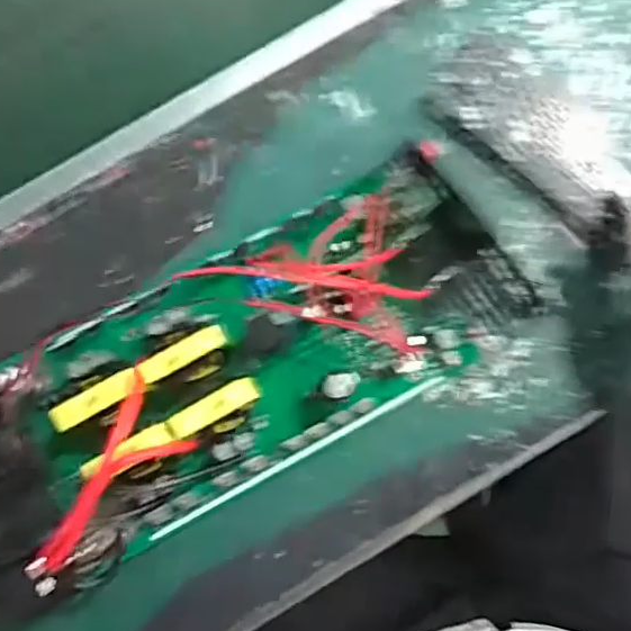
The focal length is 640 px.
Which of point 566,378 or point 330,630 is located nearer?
point 566,378

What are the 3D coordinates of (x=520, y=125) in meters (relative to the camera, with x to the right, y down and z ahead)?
(0.120, -0.110, 0.370)

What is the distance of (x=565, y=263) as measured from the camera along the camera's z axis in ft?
1.215

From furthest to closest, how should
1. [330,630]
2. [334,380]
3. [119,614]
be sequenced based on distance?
[330,630] → [119,614] → [334,380]

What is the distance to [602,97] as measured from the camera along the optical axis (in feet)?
1.242

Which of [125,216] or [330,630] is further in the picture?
[330,630]

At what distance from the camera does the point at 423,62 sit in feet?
1.254

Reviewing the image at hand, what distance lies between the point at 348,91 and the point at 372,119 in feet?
0.074

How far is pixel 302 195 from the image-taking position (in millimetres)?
386

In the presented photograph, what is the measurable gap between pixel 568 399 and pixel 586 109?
0.570ft

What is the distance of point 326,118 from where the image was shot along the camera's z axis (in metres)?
0.386

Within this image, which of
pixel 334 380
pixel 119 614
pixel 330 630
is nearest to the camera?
pixel 334 380

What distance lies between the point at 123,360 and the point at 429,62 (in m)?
0.245

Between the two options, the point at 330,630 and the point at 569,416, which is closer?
the point at 569,416

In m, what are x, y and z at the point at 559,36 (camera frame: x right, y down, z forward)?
(0.148, -0.167, 0.384)

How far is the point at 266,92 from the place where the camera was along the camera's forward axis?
39.0 cm

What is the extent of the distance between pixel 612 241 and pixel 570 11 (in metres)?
0.143

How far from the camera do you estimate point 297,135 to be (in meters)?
0.387

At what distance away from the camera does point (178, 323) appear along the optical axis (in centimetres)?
36.2

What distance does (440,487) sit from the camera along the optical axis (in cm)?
36.6

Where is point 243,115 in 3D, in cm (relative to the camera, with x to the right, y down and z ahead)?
(-4.1, -11.6, 38.8)

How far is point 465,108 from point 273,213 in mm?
126

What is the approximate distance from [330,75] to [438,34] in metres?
0.069
